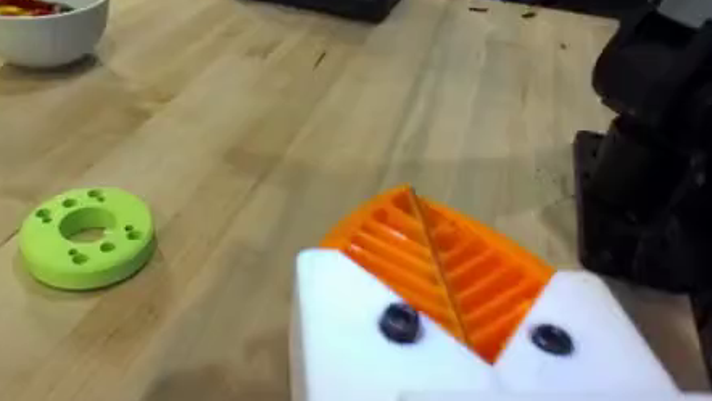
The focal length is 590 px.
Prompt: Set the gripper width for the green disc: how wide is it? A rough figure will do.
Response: 85 millimetres.

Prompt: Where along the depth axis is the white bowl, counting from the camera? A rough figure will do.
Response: 577 millimetres.

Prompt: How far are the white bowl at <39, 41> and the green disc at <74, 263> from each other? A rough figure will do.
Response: 298 millimetres.

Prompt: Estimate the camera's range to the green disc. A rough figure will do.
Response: 371 millimetres.

